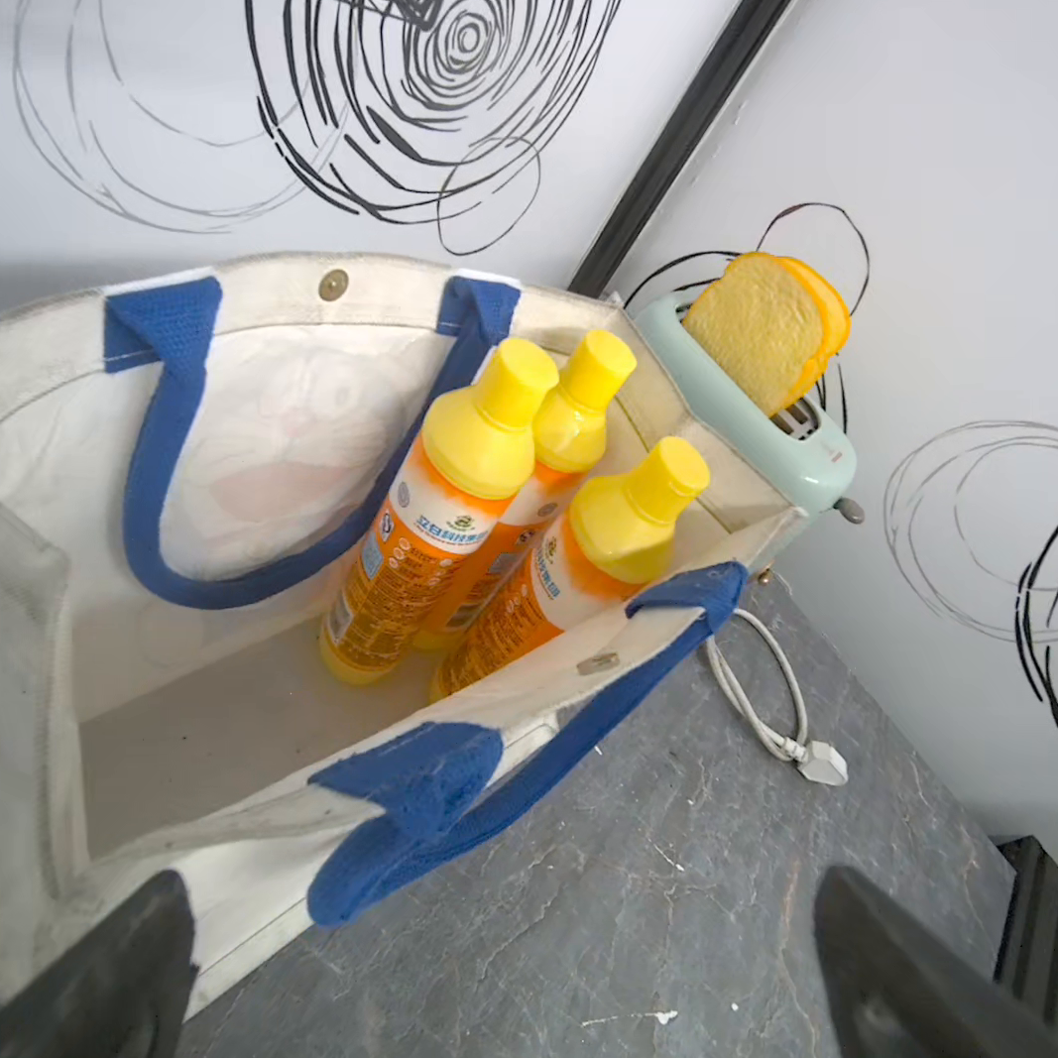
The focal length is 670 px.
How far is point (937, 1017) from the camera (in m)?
0.068
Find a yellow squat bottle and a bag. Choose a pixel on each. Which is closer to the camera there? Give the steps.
Yellow squat bottle: pixel (465, 469), depth ≈ 28.8 cm
Bag: pixel (122, 465), depth ≈ 24.0 cm
Compare the depths: 24.0 < 28.8
Answer: bag
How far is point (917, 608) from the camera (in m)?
0.681
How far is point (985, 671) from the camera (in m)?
0.652
